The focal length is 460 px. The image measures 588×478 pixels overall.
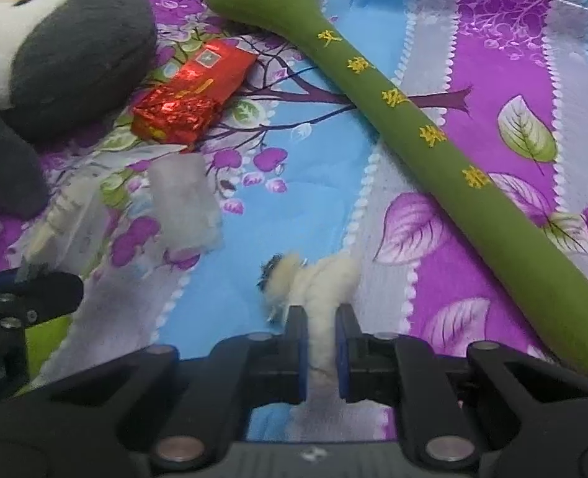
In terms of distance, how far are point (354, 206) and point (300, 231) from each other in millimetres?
33

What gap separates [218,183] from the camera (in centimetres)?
27.5

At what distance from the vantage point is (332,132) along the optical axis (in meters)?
0.289

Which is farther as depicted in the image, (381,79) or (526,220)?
(381,79)

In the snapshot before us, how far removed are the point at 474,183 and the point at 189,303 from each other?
15.9cm

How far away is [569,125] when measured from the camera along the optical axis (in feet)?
0.870

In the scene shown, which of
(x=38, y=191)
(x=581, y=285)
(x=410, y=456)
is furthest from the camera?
(x=38, y=191)

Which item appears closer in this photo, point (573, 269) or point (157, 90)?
point (573, 269)

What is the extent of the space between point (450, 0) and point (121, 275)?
327mm

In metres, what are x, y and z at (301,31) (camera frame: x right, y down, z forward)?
(0.004, -0.153, 0.316)

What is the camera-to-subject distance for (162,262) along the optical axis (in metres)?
0.245

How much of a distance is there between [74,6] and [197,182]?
15.3 centimetres

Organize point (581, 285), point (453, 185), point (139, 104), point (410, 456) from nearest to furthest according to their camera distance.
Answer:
point (410, 456)
point (581, 285)
point (453, 185)
point (139, 104)

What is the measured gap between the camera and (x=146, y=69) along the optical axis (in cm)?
31.1

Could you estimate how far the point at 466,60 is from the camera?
303mm

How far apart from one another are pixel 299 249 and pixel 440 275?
0.074m

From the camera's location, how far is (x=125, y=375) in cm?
9.0

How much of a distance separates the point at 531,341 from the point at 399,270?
76mm

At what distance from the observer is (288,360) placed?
0.107 m

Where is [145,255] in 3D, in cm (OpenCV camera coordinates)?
(-8.3, 1.0, 24.8)

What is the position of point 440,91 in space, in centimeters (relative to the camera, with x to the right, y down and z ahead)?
(9.8, -9.8, 28.7)

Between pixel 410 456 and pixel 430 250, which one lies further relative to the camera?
pixel 430 250

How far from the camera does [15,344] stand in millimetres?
125
